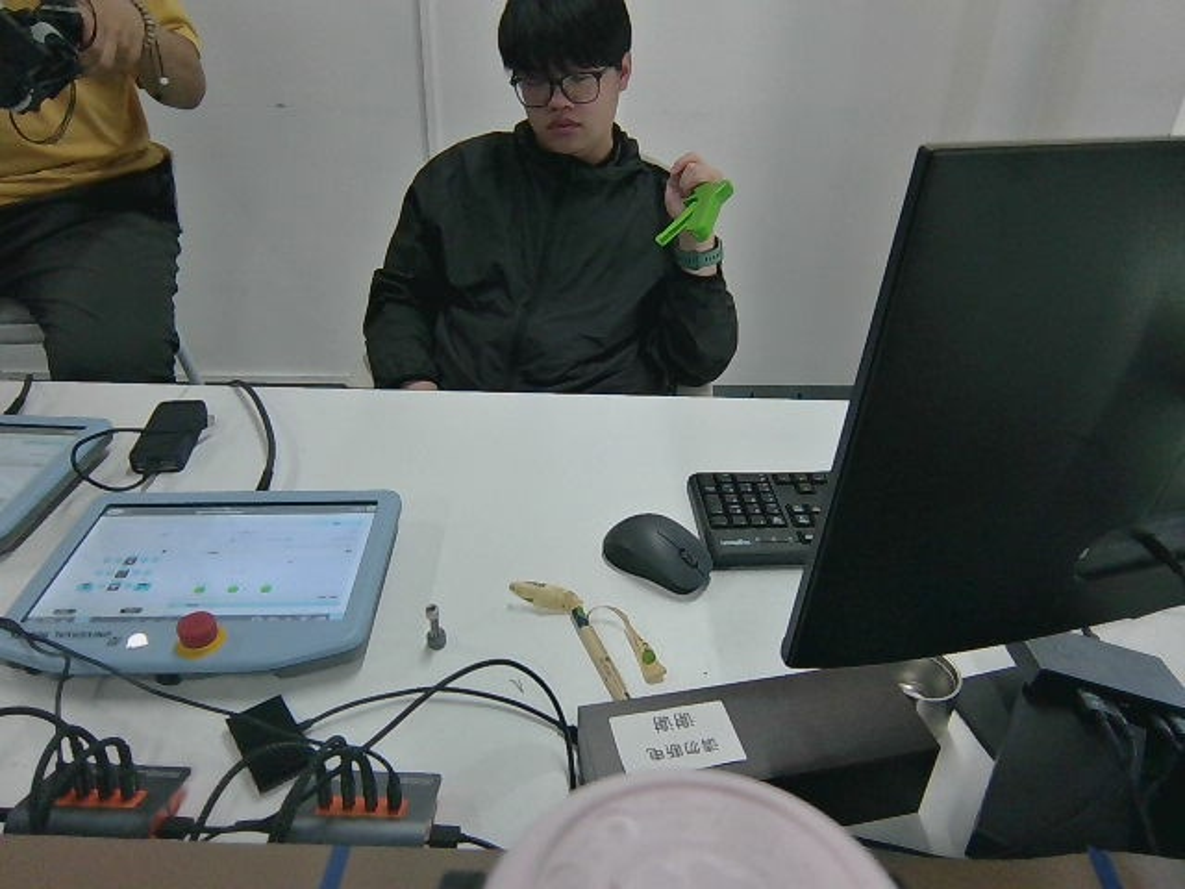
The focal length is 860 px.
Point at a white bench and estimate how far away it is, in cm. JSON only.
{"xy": [482, 491], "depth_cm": 90.3}
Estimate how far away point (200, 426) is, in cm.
96.9
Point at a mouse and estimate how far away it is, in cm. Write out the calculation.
Pixel: (654, 550)
Endpoints: (609, 530), (710, 572)
Size in pixels = sqrt((710 - 609)^2 + (572 - 530)^2) = 109 px
Real size: about 10.1 cm
Depth = focal length * real size / size in pixels = 860 * 10.1 / 109 = 79.7 cm
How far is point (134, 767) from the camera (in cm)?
59.1
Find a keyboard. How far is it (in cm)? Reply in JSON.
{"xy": [769, 510], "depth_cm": 85.5}
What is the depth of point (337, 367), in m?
2.445
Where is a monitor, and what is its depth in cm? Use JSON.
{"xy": [1037, 369], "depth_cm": 41.6}
